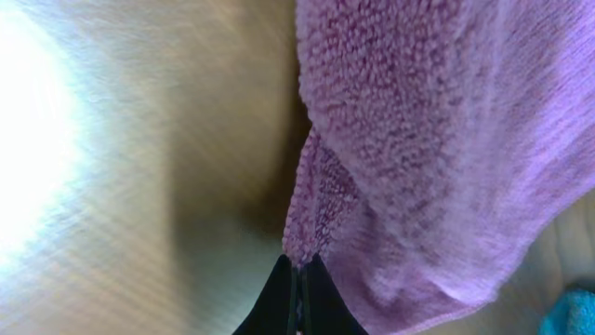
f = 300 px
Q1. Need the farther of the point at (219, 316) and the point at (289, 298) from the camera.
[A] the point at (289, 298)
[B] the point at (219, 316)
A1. [B] the point at (219, 316)

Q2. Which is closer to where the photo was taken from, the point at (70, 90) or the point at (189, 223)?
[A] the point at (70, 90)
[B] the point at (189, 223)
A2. [A] the point at (70, 90)

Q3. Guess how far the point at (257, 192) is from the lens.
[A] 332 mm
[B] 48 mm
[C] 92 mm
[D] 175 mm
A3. [C] 92 mm

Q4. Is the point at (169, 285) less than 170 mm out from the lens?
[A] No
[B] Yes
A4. [B] Yes

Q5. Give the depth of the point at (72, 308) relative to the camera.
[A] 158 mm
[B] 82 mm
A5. [B] 82 mm

